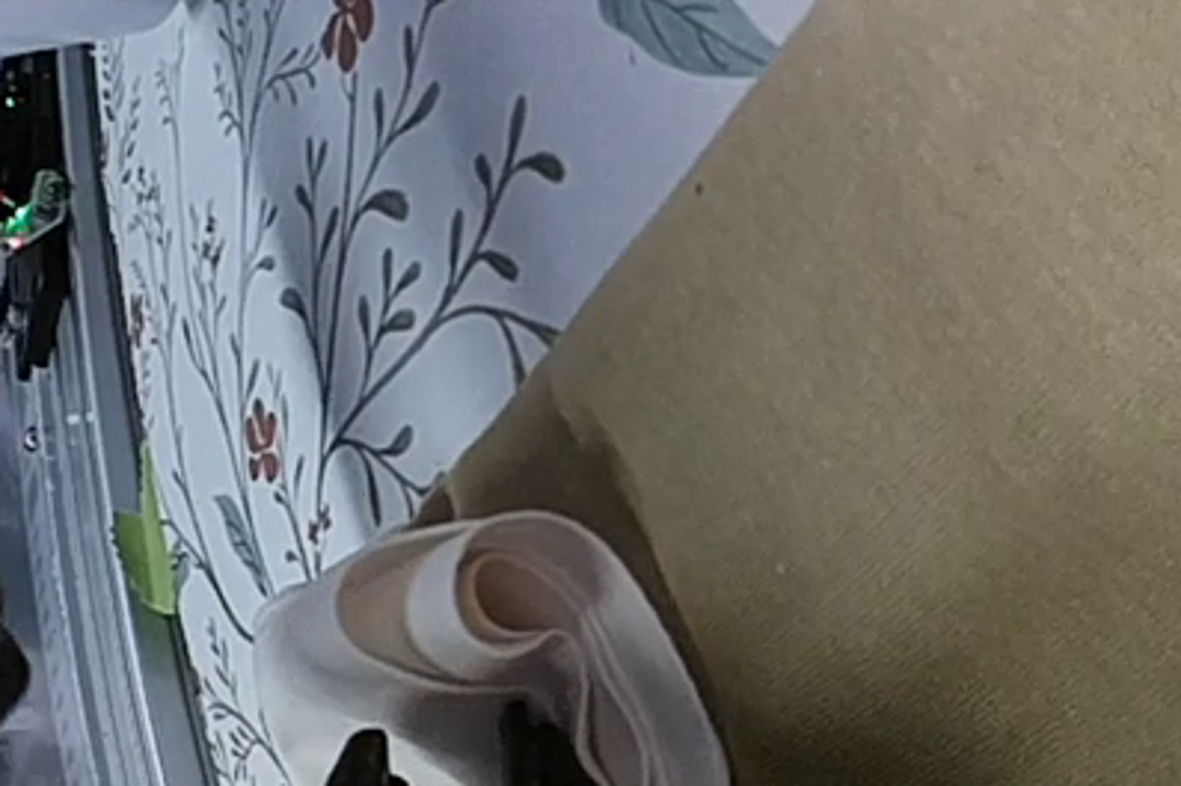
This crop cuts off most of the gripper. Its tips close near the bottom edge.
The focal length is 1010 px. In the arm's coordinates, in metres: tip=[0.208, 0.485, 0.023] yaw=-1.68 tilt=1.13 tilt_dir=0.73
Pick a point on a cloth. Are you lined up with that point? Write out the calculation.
Cloth: at (446, 624)
Going straight down, the gripper lands at: (571, 741)
Error right in the image ≈ 0.010 m (as if seen from straight overhead; perspective puts the point's pixel left of the landing spot)
Error up in the image ≈ 0.017 m
Image right, in the arm's axes = (cos(yaw), sin(yaw)) = (cos(-1.68), sin(-1.68)) = (-0.109, -0.994)
Image up, in the arm's axes = (-sin(yaw), cos(yaw)) = (0.994, -0.109)
Move = error right × image right + error up × image up = 0.010 × (-0.109, -0.994) + 0.017 × (0.994, -0.109) = (0.016, -0.012) m
Target = tip + move = (0.208, 0.485) + (0.016, -0.012) = (0.224, 0.473) m
Distance to move = √(0.016² + (-0.012)²) = 0.02000 m
Lined up (within 0.02 m)? 0.02000 ≥ 0.02, so no
